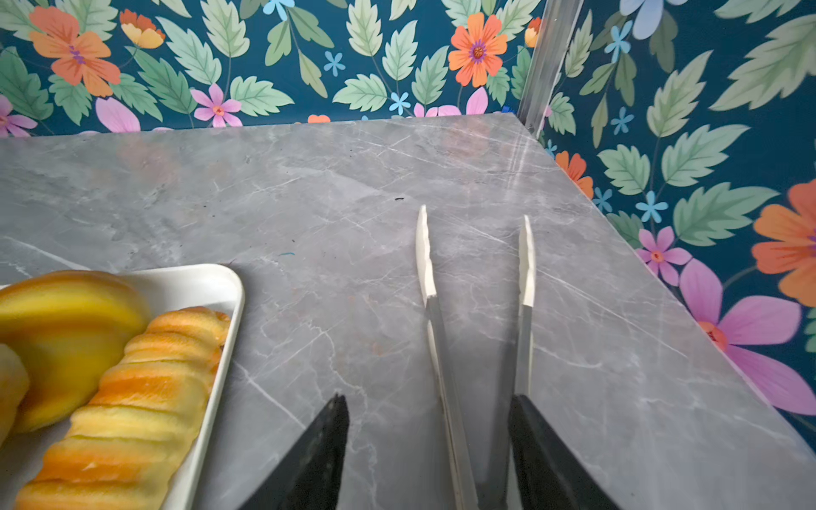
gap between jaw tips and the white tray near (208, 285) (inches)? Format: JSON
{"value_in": 8.1}

